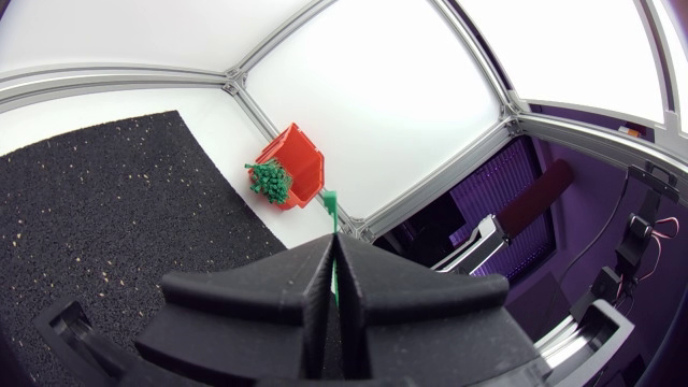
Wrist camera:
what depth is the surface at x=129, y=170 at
Approx. 255 millimetres.
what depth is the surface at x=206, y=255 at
Approx. 304 millimetres.
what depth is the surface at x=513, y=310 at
Approx. 2041 millimetres.
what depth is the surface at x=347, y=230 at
Approx. 854 millimetres.
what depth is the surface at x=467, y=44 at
Approx. 667 millimetres.
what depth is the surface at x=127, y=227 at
Approx. 212 millimetres.
